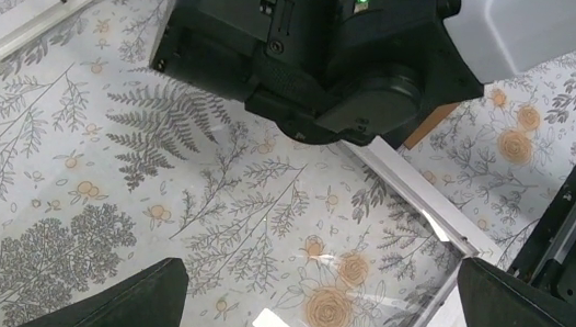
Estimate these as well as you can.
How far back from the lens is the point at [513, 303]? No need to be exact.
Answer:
roughly 10 centimetres
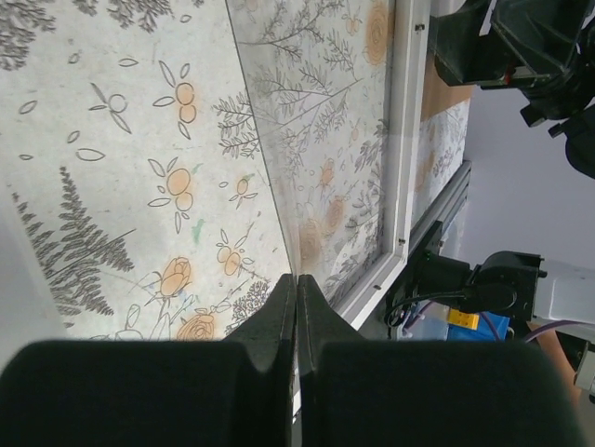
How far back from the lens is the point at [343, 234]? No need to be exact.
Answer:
roughly 33 centimetres
